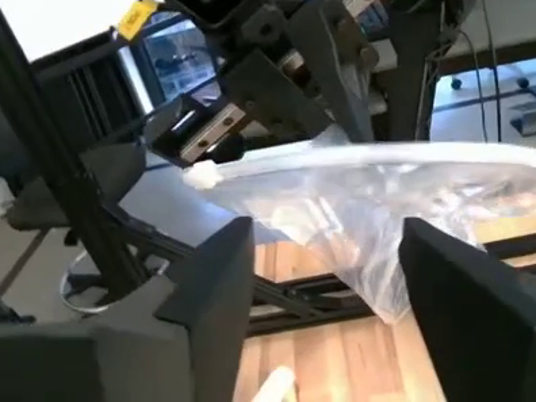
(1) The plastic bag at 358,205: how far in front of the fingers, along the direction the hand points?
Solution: 69 mm
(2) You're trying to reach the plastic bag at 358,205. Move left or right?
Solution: right
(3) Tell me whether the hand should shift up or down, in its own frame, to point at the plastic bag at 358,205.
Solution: down
